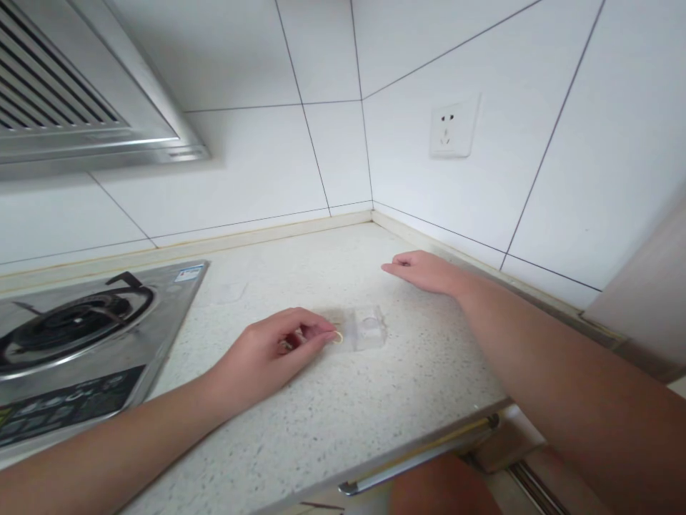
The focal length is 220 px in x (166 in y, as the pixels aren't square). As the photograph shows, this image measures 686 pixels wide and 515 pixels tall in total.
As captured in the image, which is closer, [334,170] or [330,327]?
[330,327]

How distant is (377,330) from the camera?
289 mm

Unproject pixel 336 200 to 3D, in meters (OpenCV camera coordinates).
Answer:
(-0.017, -0.212, 0.627)

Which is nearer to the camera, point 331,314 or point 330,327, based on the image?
point 330,327

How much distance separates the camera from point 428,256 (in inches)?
12.43

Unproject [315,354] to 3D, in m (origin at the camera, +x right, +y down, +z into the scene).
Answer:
(-0.026, 0.127, 0.226)

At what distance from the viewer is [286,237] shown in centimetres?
65.3

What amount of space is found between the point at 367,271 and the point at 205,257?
1.415 ft

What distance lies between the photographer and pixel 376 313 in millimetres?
317

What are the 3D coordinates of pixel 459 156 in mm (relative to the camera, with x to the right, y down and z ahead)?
(159, -181, 290)

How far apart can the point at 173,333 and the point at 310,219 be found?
17.61 inches

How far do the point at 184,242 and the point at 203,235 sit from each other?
5.2 centimetres

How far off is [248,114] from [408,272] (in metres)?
0.519

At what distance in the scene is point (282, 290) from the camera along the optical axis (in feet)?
1.336

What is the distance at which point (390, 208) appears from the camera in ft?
1.895

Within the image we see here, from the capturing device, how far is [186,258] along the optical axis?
59.8 cm

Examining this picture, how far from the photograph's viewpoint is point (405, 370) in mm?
236

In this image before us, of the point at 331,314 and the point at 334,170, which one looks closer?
the point at 331,314

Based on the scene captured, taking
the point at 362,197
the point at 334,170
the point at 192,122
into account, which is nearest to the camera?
the point at 192,122

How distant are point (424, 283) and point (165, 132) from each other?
56.6cm

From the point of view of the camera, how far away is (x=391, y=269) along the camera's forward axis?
1.123 feet

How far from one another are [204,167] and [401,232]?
1.581 ft

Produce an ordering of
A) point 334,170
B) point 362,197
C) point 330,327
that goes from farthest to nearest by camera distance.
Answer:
point 362,197
point 334,170
point 330,327
